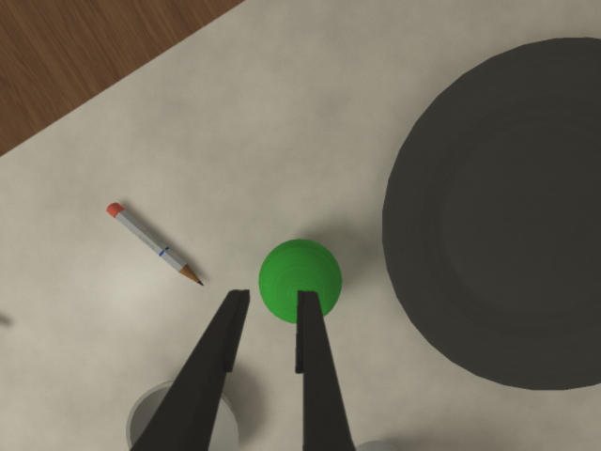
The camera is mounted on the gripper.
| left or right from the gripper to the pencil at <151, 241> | Left. |
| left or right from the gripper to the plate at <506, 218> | Right. |
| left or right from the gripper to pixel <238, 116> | Left. |
